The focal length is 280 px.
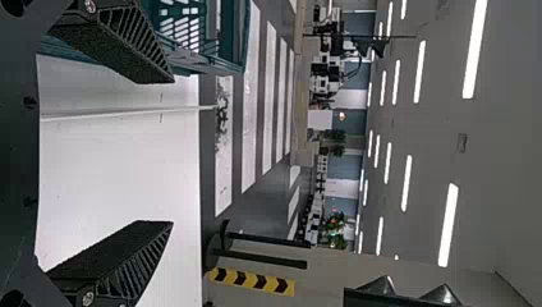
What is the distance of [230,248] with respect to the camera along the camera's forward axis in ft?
10.028

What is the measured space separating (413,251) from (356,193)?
306.34 inches

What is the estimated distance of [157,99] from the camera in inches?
19.17

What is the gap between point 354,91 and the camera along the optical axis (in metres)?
12.604

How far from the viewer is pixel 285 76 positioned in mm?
5326

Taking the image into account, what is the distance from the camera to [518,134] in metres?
2.545

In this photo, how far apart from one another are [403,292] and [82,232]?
2674mm

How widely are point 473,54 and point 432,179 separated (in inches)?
80.64

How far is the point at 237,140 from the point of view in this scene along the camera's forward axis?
3.040 m

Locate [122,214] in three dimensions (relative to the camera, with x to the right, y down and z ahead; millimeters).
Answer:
(-226, 94, 417)

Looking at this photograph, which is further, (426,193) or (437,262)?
(426,193)

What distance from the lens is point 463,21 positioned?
3910 millimetres

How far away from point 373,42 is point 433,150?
2634 millimetres

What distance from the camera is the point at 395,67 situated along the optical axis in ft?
26.476

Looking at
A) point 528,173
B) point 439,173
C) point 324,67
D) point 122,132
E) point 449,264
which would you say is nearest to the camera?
point 122,132

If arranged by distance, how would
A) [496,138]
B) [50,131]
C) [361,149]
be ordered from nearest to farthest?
1. [50,131]
2. [496,138]
3. [361,149]

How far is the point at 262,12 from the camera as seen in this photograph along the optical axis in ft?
11.821

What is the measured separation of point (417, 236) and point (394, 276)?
2.925 m

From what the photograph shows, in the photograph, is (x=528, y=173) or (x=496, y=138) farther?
(x=496, y=138)

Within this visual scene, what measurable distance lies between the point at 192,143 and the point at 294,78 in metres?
6.145

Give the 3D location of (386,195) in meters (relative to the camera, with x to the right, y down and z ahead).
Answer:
(3.356, 1.247, 8.036)

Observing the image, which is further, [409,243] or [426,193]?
[409,243]

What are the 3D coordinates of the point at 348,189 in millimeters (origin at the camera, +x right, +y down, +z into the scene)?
(3607, 1767, 12968)
